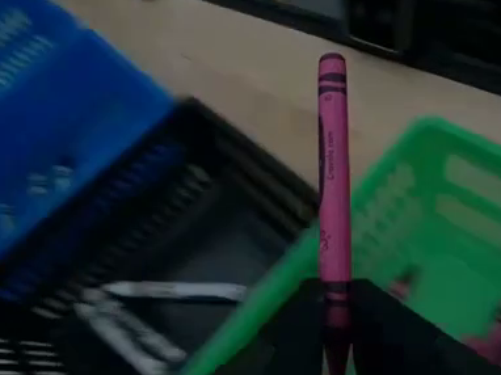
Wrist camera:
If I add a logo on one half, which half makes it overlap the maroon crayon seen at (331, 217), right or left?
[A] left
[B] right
B
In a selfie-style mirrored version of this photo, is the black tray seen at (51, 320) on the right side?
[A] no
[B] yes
B
